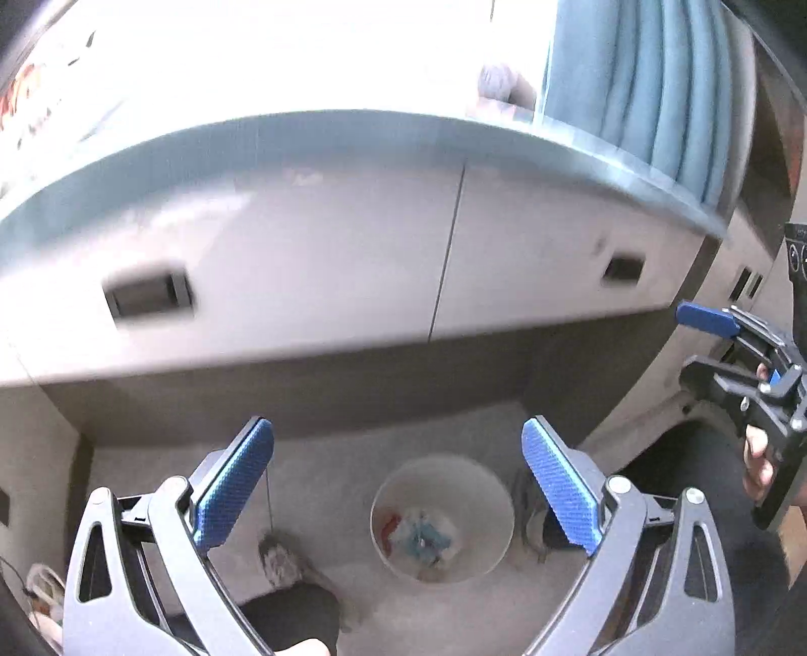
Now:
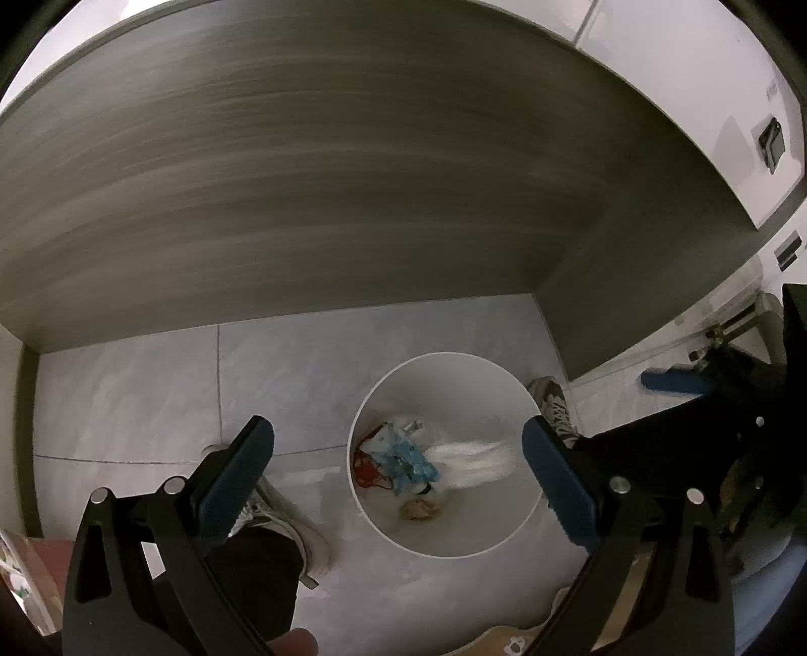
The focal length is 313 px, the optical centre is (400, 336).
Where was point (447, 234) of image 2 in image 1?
[436, 370]
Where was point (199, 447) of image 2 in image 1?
[256, 534]
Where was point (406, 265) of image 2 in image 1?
[409, 395]
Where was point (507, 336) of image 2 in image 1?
[498, 438]
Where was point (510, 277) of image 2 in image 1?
[495, 391]
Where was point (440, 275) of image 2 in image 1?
[437, 399]
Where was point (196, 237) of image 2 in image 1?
[256, 381]
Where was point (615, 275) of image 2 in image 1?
[577, 373]
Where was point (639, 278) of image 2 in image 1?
[594, 371]
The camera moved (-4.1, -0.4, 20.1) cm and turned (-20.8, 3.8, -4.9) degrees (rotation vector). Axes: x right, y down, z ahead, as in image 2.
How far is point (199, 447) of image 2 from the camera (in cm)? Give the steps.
Match in image 1: (256, 534)
Lens distortion: too large to triangulate
Depth by eye ≈ 47.7 cm
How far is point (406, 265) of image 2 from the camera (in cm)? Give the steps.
Match in image 1: (409, 395)
Lens distortion: small
Corrected for the turn = (409, 395) rotated by (20.8, -3.8, 4.9) degrees = (388, 280)
Shift in x = 388 − 406 = -18 px
Pixels from centre = 388 − 400 = -12 px
Depth = (focal length × move right − pixels from centre × move ahead) / shift = (313 × (-4.1) − (-12) × 20.1) / (-18) = (-1283.3 − (-241.2)) / (-18) = -1042.1 / (-18) = 57.9 cm
